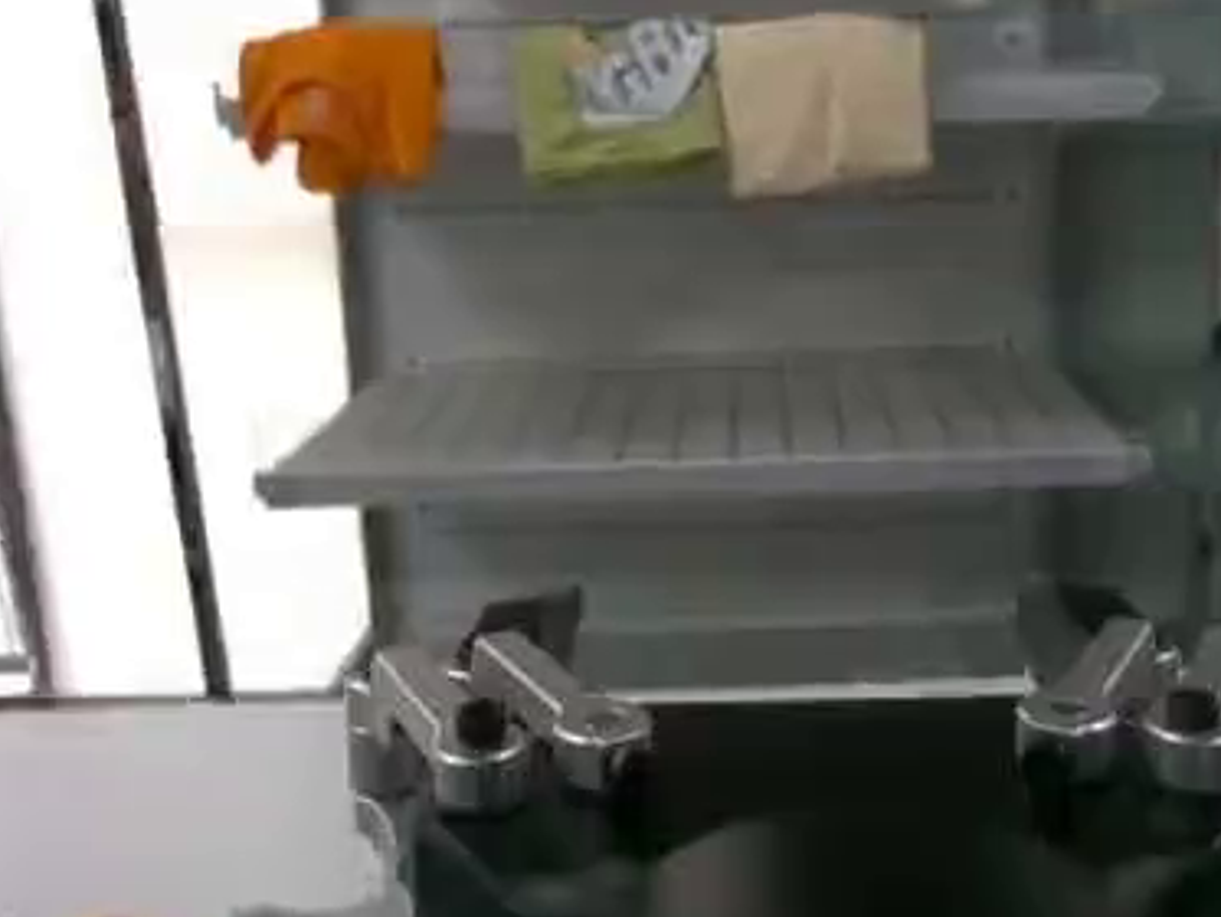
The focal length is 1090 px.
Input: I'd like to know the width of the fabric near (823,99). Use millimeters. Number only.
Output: 186
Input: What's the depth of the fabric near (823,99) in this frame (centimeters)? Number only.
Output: 100.9
